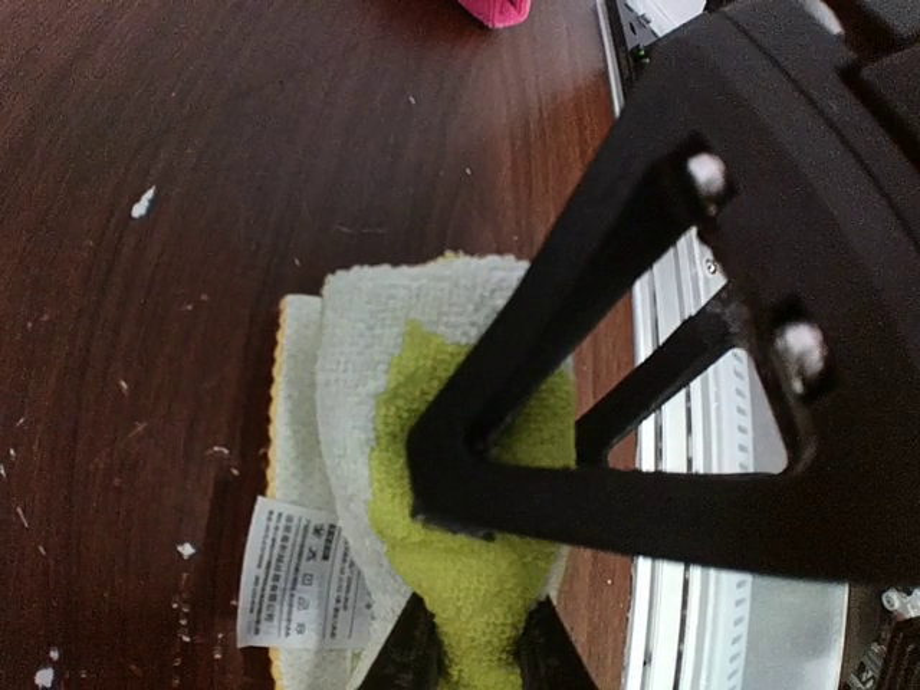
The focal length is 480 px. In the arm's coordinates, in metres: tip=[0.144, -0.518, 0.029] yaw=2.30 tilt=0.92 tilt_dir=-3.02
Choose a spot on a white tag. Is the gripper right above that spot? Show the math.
White tag: pixel (305, 597)
Where the gripper would land: (419, 590)
Offset right in the picture ≈ -0.029 m
Offset up in the picture ≈ 0.000 m
Picture right, in the arm's axes = (cos(yaw), sin(yaw)) = (cos(2.30), sin(2.30)) = (-0.666, 0.746)
Picture up, in the arm's axes = (-sin(yaw), cos(yaw)) = (-0.746, -0.666)
Move = offset right * picture right + offset up * picture up = -0.029 * (-0.666, 0.746) + 0.000 * (-0.746, -0.666) = (0.019, -0.022) m
New position = tip + move = (0.144, -0.518) + (0.019, -0.022) = (0.163, -0.540) m
Length of the move = sqrt(0.019^2 + (-0.022)^2) = 0.029 m
Lined up (within 0.02 m)? 0.029 >= 0.02, so no
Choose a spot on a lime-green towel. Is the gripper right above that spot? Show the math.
Lime-green towel: pixel (480, 588)
Where the gripper would land: (419, 590)
Offset right in the picture ≈ -0.013 m, after correcting for the viewing angle (in raw pixels, the point is right of the landing spot)
Offset up in the picture ≈ 0.009 m
Picture right, in the arm's axes = (cos(yaw), sin(yaw)) = (cos(2.30), sin(2.30)) = (-0.666, 0.746)
Picture up, in the arm's axes = (-sin(yaw), cos(yaw)) = (-0.746, -0.666)
Move = offset right * picture right + offset up * picture up = -0.013 * (-0.666, 0.746) + 0.009 * (-0.746, -0.666) = (0.002, -0.016) m
New position = tip + move = (0.144, -0.518) + (0.002, -0.016) = (0.146, -0.534) m
Length of the move = sqrt(0.002^2 + (-0.016)^2) = 0.016 m
Lined up (within 0.02 m)? 0.016 < 0.02, so yes
